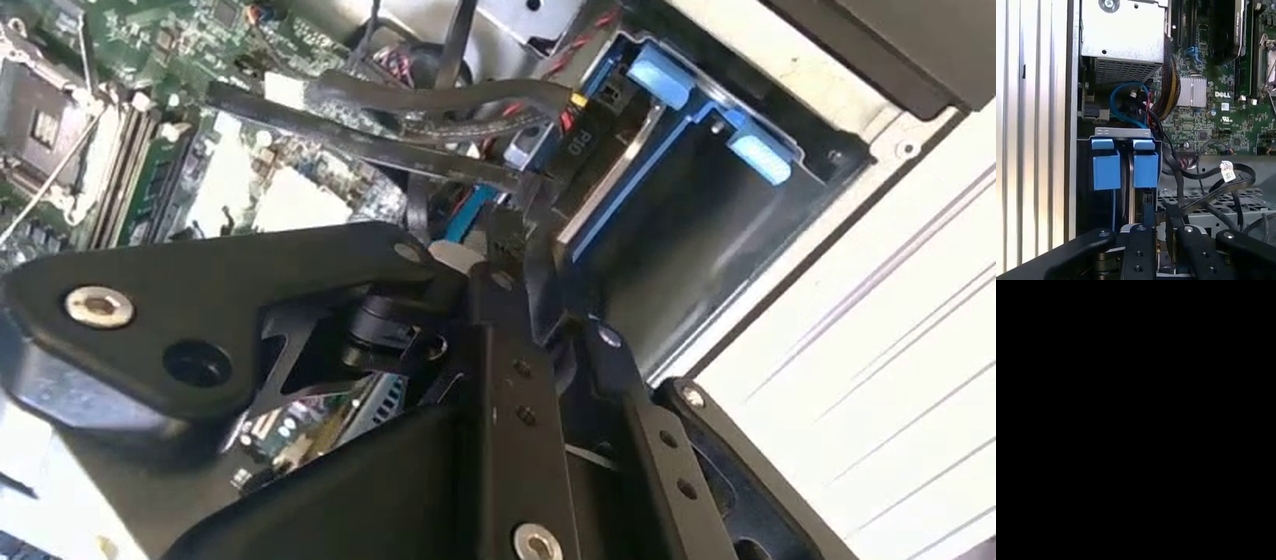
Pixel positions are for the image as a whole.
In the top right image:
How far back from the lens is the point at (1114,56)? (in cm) roughly 16.9 centimeters
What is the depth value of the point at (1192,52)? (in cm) roughly 32.5 centimeters
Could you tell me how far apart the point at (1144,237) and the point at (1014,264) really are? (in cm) roughly 29.8 centimeters
